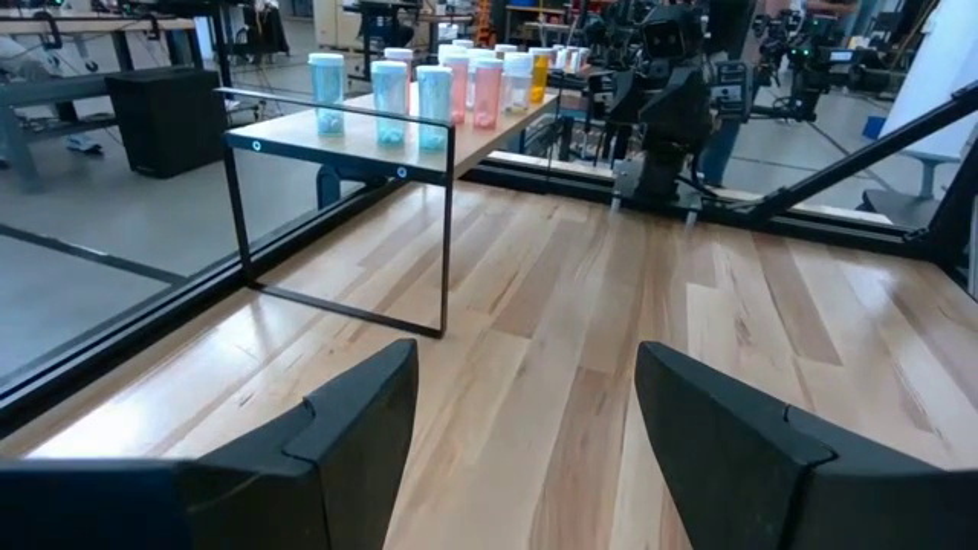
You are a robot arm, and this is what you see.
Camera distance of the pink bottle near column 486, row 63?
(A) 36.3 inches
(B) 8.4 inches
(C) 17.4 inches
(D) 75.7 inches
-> (C)
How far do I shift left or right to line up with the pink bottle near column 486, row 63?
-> 0.7 inches left
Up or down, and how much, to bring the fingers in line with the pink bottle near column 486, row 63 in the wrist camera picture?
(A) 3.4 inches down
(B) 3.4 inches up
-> (B)
